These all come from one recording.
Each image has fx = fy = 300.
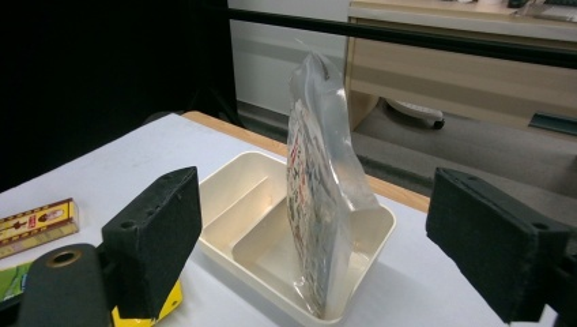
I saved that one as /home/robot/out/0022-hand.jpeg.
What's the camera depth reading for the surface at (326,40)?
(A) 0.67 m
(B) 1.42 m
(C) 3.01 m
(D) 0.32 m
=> (B) 1.42 m
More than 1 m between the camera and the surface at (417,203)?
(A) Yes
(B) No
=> (B) No
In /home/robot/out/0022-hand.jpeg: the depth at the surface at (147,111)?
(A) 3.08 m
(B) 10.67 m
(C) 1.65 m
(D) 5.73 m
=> (C) 1.65 m
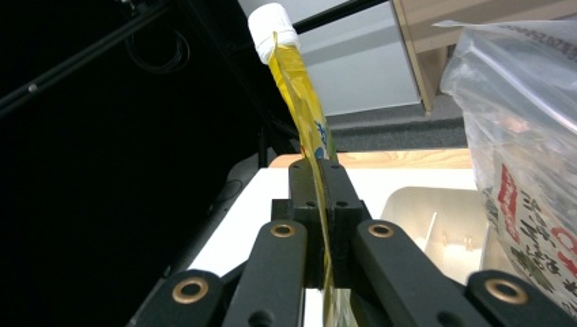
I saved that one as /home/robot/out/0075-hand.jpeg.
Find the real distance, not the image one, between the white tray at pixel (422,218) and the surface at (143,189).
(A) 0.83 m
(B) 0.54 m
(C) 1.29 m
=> (C) 1.29 m
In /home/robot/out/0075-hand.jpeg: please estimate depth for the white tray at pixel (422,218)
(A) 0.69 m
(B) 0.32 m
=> (B) 0.32 m
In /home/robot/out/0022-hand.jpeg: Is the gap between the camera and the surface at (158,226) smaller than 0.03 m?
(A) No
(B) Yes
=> (A) No
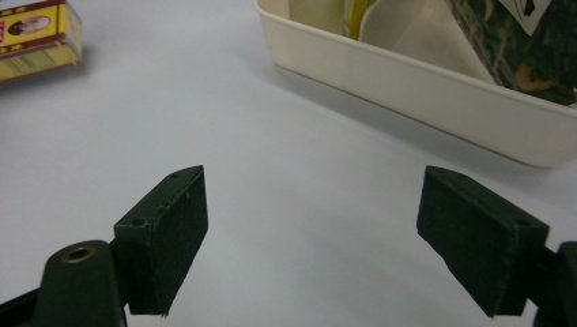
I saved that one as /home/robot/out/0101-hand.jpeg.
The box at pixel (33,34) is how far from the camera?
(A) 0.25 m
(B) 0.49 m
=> (A) 0.25 m
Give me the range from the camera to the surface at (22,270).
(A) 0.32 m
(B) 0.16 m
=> (B) 0.16 m
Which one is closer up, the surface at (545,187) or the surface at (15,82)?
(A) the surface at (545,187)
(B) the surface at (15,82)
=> (A) the surface at (545,187)
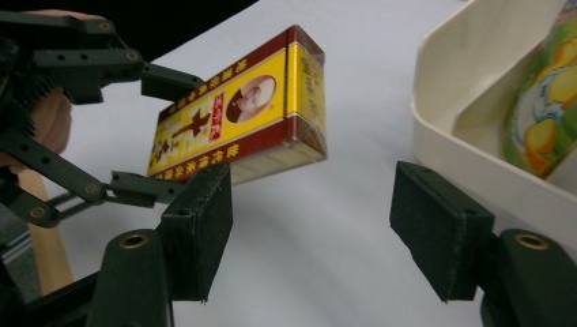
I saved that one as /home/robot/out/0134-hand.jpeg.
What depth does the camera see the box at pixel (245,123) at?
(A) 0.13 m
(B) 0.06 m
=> (A) 0.13 m
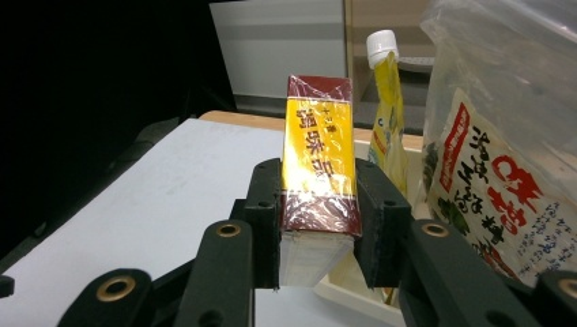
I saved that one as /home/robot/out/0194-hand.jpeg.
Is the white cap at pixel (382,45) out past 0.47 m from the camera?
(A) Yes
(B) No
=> (B) No
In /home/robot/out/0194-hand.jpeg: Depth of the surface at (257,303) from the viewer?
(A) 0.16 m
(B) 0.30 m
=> (B) 0.30 m
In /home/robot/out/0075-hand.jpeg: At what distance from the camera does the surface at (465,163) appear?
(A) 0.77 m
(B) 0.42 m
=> (B) 0.42 m
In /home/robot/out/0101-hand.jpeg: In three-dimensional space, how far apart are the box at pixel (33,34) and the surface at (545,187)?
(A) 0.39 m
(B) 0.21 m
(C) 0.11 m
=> (A) 0.39 m
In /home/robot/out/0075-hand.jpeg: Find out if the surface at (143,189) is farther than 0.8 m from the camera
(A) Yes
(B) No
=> (A) Yes
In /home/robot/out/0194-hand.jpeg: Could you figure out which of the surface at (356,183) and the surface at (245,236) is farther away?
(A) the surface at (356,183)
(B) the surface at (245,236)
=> (A) the surface at (356,183)
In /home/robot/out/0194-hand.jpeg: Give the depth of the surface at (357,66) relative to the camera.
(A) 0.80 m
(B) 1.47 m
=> (B) 1.47 m
